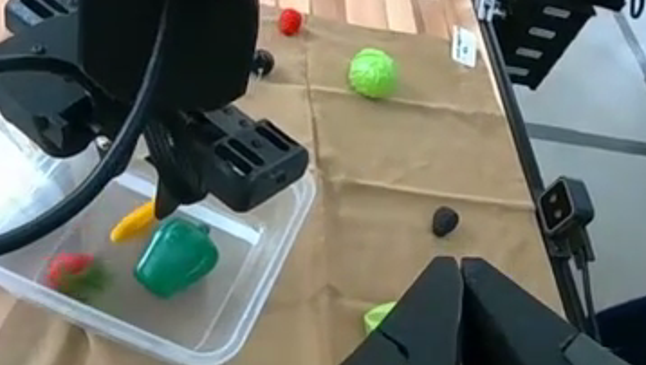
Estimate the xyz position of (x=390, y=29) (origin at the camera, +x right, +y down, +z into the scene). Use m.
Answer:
(0.082, -0.181, 0.691)

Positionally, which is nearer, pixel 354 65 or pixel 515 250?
pixel 515 250

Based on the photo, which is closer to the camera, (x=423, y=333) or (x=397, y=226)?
(x=423, y=333)

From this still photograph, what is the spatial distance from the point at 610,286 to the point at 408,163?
1.316 meters

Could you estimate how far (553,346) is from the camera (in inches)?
2.63

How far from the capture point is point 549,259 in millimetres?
544

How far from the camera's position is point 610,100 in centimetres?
213.7

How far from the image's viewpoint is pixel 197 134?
300 mm

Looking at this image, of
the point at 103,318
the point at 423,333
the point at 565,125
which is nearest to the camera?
the point at 423,333

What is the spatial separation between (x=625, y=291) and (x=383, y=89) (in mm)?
1361

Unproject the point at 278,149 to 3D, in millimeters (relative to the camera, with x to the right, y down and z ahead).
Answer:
(-21, -17, 308)

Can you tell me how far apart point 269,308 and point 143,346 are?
10.9cm

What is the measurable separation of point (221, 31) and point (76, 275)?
0.843ft

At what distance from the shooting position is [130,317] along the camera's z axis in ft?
1.389

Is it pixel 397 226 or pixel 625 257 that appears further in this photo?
pixel 625 257

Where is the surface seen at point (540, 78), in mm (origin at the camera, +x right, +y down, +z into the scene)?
(370, -177, 952)

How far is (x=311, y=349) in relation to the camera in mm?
439

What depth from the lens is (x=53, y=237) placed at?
44.2 cm

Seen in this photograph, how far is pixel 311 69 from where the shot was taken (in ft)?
2.014

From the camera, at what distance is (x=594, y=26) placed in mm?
2437

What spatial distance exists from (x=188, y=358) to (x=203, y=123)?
0.480 feet

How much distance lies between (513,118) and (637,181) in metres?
1.530

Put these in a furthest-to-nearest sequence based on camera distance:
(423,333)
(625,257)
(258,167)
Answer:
(625,257)
(258,167)
(423,333)
